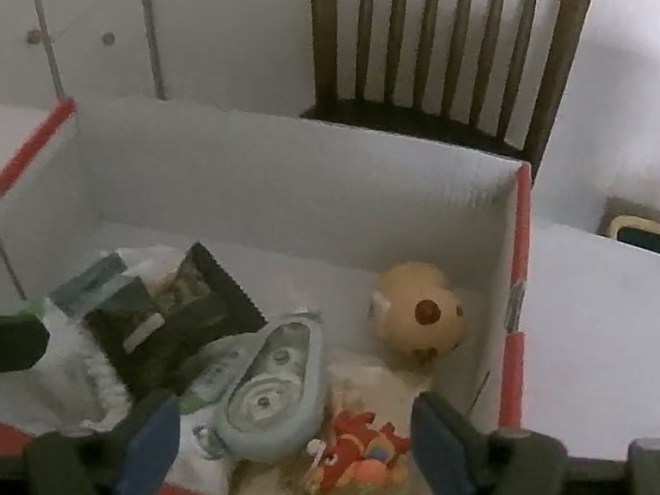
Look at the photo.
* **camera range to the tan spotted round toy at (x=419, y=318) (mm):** 320
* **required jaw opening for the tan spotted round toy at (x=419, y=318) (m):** 0.044
